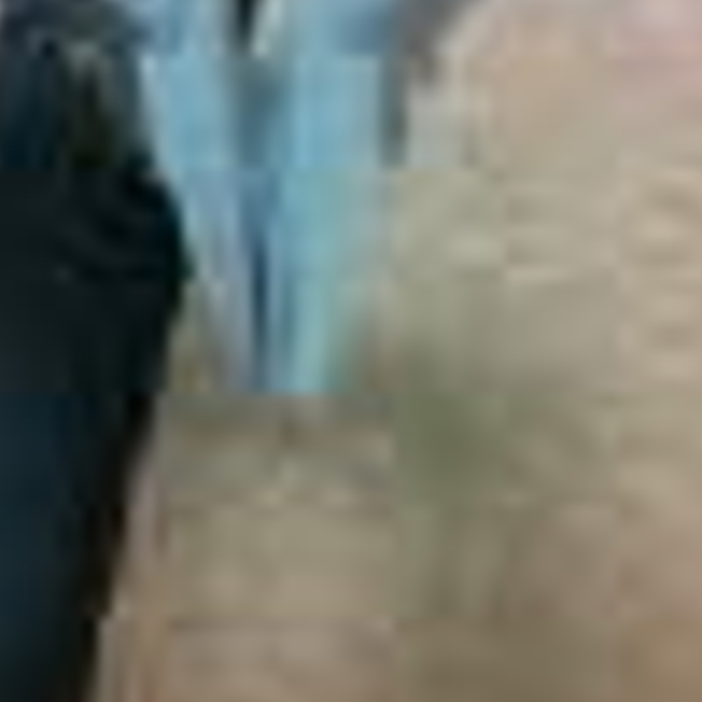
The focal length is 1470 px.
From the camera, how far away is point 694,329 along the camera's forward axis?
329 mm

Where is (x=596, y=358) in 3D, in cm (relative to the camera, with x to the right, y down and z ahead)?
(5.4, 0.1, 32.8)

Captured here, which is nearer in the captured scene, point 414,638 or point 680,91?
point 414,638

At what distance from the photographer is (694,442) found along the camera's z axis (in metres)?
0.311

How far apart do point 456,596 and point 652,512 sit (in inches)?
1.72

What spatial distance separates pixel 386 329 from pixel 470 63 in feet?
0.297

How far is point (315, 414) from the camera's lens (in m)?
0.329

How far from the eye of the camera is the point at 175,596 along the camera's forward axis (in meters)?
0.306

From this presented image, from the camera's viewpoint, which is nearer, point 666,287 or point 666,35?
point 666,287

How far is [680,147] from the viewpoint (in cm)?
36.2

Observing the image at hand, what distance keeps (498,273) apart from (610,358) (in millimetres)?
36

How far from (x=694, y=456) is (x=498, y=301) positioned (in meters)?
0.059

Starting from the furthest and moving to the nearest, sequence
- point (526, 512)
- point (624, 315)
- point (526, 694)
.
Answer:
point (624, 315), point (526, 512), point (526, 694)

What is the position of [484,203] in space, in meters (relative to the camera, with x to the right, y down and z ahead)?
(0.033, -0.036, 0.360)

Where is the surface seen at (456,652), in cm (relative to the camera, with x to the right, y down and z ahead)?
(2.0, 5.9, 29.0)

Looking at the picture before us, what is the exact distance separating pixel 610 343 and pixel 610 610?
0.065 meters

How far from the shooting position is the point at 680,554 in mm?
296

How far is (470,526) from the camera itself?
0.306 metres

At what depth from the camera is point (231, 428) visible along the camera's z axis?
330 mm

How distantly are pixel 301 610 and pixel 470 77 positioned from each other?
158 millimetres

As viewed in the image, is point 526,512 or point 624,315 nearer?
point 526,512

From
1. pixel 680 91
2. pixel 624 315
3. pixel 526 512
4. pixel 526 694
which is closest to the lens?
pixel 526 694

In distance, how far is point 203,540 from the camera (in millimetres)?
314
